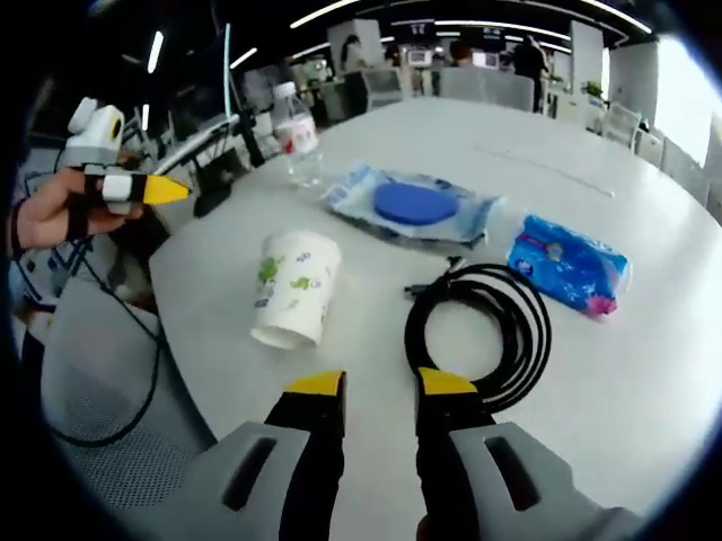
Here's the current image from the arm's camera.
Seen from the camera, which is farther off, pixel (284, 182) or pixel (463, 229)?
Pixel (284, 182) is the more distant one.
What's the depth of pixel (193, 399) in this frame?
Pixel (193, 399) sits about 149 mm away.
How far does pixel (317, 114) lie from the point of view of this shot?
Estimated at 3530 mm.
how about pixel (172, 240), is it farther than 230 mm from the camera
yes
Say the depth of pixel (495, 329).
165 mm, roughly.
What is the distance between the camera and pixel (449, 221)?
I'd say 251 mm.
What is the direct line distance between pixel (463, 229) and pixel (284, 182)?
334 mm
